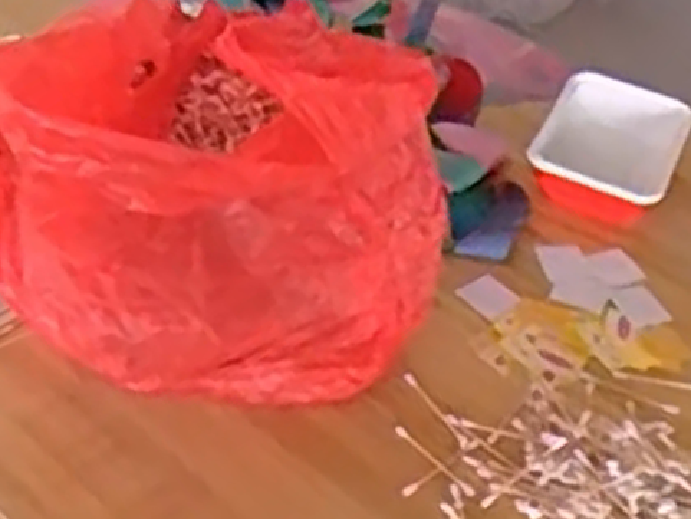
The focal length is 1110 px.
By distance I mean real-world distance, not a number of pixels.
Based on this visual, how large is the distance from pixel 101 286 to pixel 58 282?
54 mm

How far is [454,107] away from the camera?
40.96 inches

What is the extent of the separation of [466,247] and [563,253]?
83 millimetres

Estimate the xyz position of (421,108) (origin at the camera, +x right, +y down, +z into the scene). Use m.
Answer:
(0.048, -0.098, 0.743)

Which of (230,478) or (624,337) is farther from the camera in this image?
(624,337)

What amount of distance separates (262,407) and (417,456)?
0.111 metres

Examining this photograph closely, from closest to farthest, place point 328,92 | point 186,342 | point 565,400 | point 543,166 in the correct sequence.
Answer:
point 328,92, point 186,342, point 565,400, point 543,166

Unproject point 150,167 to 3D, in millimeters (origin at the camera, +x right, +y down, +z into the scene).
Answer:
(-112, -53, 628)

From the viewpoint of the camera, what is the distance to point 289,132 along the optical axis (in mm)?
698

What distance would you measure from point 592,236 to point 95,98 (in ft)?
1.454

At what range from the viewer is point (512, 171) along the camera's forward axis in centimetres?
99.6

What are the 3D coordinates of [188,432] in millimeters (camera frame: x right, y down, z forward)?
(-108, 119, 754)

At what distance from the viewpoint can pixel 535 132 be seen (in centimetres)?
101.4

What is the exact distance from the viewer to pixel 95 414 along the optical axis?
0.758 m

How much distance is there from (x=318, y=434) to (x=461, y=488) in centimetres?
10.2

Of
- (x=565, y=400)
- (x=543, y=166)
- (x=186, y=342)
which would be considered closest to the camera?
(x=186, y=342)

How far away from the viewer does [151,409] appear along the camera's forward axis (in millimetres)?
766

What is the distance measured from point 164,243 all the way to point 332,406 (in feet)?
0.584

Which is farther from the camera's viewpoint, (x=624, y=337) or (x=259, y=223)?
(x=624, y=337)

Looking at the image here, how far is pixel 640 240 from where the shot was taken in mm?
965

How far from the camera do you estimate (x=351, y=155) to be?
664mm

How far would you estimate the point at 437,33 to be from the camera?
1187 millimetres

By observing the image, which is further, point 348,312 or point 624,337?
point 624,337
